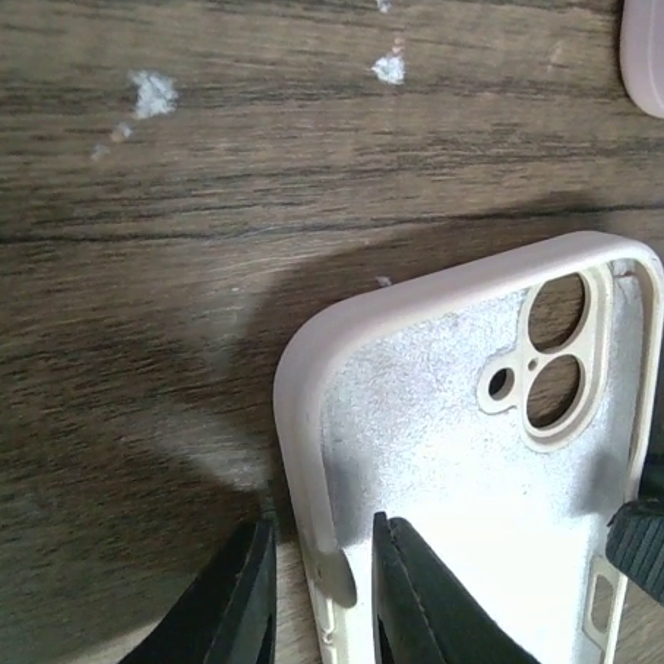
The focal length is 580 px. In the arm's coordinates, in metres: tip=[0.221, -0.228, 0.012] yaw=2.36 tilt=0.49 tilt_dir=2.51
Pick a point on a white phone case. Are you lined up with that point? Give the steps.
White phone case: pixel (391, 423)
Going straight down, the gripper lands at: (323, 553)
Error right in the picture ≈ 0.014 m
Error up in the picture ≈ 0.018 m
Picture right, in the arm's axes = (cos(yaw), sin(yaw)) = (cos(2.36), sin(2.36)) = (-0.710, 0.704)
Picture up, in the arm's axes = (-sin(yaw), cos(yaw)) = (-0.704, -0.710)
Move = error right × picture right + error up × picture up = 0.014 × (-0.710, 0.704) + 0.018 × (-0.704, -0.710) = (-0.023, -0.003) m
Target = tip + move = (0.221, -0.228) + (-0.023, -0.003) = (0.198, -0.231) m
Length of the move = √((-0.023)² + (-0.003)²) = 0.023 m
Lined up (within 0.02 m)? 0.023 ≥ 0.02, so no
